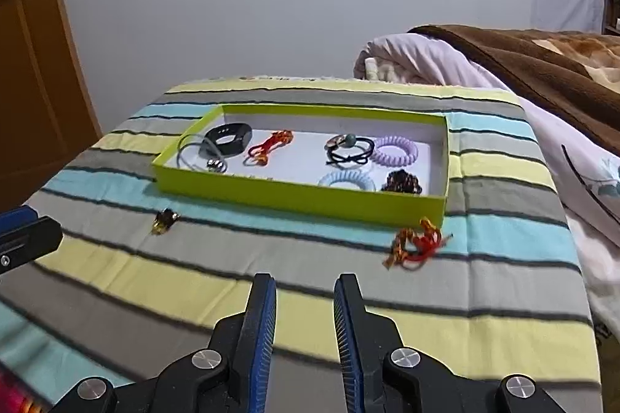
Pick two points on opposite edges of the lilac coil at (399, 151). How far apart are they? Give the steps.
Actual size ≈ 4.7 cm
Opposite edges: (373, 151), (417, 151)
Size in pixels = 417 - 373 = 44 px
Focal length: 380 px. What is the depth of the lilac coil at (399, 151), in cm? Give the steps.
Distance from the camera = focal length · actual size / size in pixels = 380 · 4.7 / 44 = 40.6 cm
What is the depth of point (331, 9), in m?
1.38
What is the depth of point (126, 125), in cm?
54.4
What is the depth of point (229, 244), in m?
0.31
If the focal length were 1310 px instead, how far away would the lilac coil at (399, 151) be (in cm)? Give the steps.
Distance from the camera = focal length · actual size / size in pixels = 1310 · 4.7 / 44 = 139.9 cm
